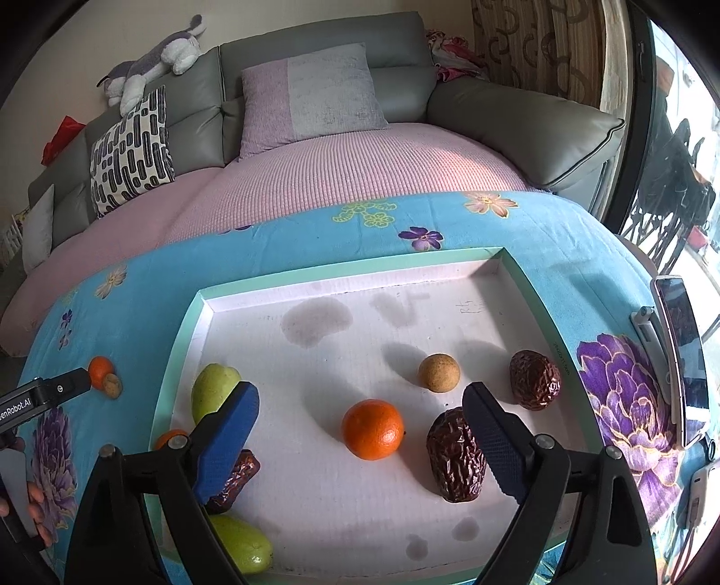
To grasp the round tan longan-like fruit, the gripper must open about 0.028 m.
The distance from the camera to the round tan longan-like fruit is 0.164 m.
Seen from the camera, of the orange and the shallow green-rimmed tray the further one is the shallow green-rimmed tray.
